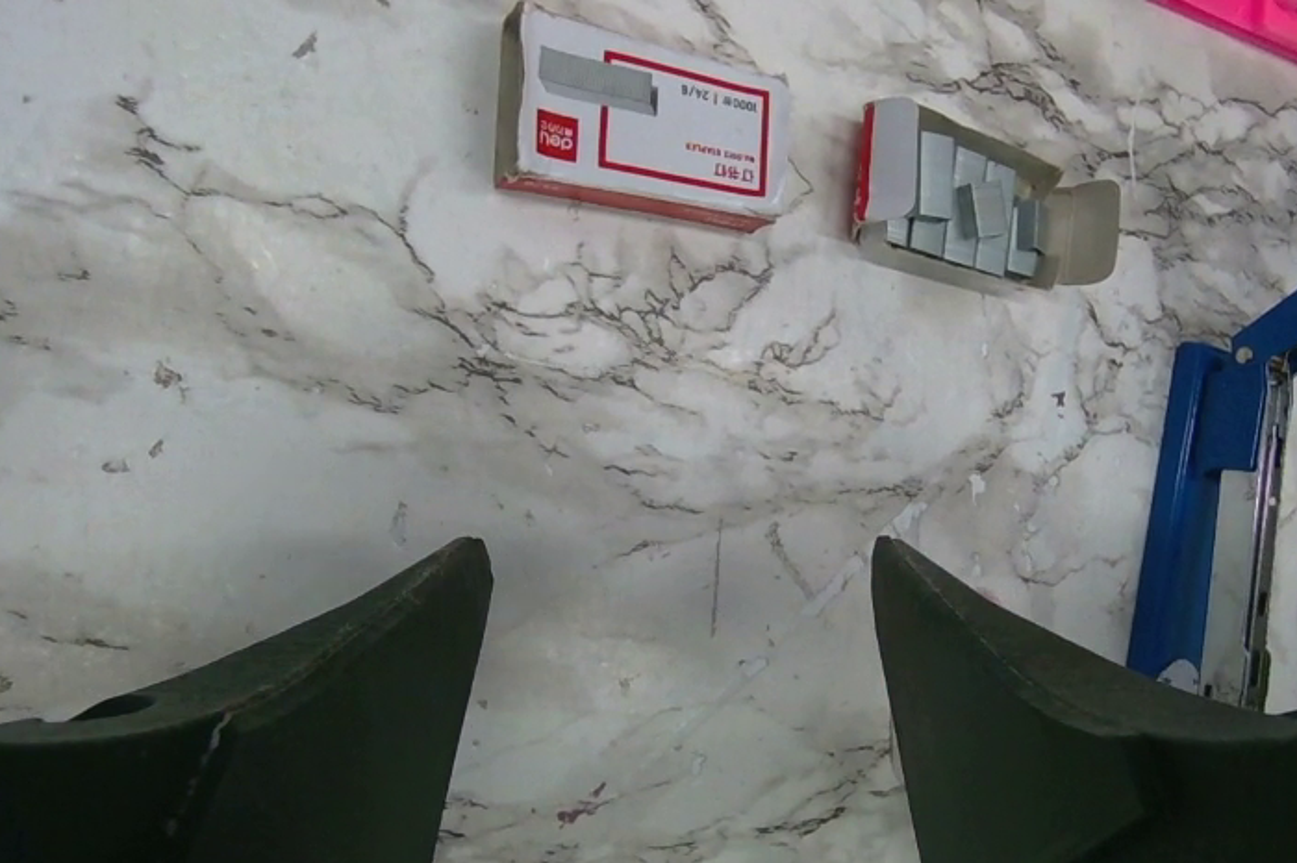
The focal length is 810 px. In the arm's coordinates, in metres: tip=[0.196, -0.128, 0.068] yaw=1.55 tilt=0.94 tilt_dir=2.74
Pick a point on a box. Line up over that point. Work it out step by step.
Box: at (642, 128)
Where the gripper would land: (580, 524)
Offset right in the picture ≈ 0.009 m
Offset up in the picture ≈ 0.093 m
Picture right, in the arm's axes = (cos(yaw), sin(yaw)) = (cos(1.55), sin(1.55)) = (0.021, 1.000)
Picture up, in the arm's axes = (-sin(yaw), cos(yaw)) = (-1.000, 0.021)
Move = offset right · picture right + offset up · picture up = 0.009 · (0.021, 1.000) + 0.093 · (-1.000, 0.021) = (-0.093, 0.011) m
Target = tip + move = (0.196, -0.128) + (-0.093, 0.011) = (0.103, -0.117) m
Length of the move = √((-0.093)² + 0.011²) = 0.094 m
Lined up before the move (within 0.02 m)? 0.094 ≥ 0.02, so no
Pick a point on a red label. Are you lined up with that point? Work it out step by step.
Red label: at (554, 125)
Where the gripper would land: (580, 524)
Offset right in the picture ≈ -0.012 m
Offset up in the picture ≈ 0.091 m
Picture right, in the arm's axes = (cos(yaw), sin(yaw)) = (cos(1.55), sin(1.55)) = (0.021, 1.000)
Picture up, in the arm's axes = (-sin(yaw), cos(yaw)) = (-1.000, 0.021)
Move = offset right · picture right + offset up · picture up = -0.012 · (0.021, 1.000) + 0.091 · (-1.000, 0.021) = (-0.091, -0.010) m
Target = tip + move = (0.196, -0.128) + (-0.091, -0.010) = (0.105, -0.138) m
Length of the move = √((-0.091)² + (-0.010)²) = 0.092 m
Lined up (within 0.02 m)? 0.092 ≥ 0.02, so no
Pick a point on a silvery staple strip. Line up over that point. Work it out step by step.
Silvery staple strip: at (580, 78)
Where the gripper would land: (580, 524)
Offset right in the picture ≈ -0.005 m
Offset up in the picture ≈ 0.102 m
Picture right, in the arm's axes = (cos(yaw), sin(yaw)) = (cos(1.55), sin(1.55)) = (0.021, 1.000)
Picture up, in the arm's axes = (-sin(yaw), cos(yaw)) = (-1.000, 0.021)
Move = offset right · picture right + offset up · picture up = -0.005 · (0.021, 1.000) + 0.102 · (-1.000, 0.021) = (-0.102, -0.003) m
Target = tip + move = (0.196, -0.128) + (-0.102, -0.003) = (0.094, -0.131) m
Length of the move = √((-0.102)² + (-0.003)²) = 0.102 m
Lined up before the move (within 0.02 m)? 0.102 ≥ 0.02, so no
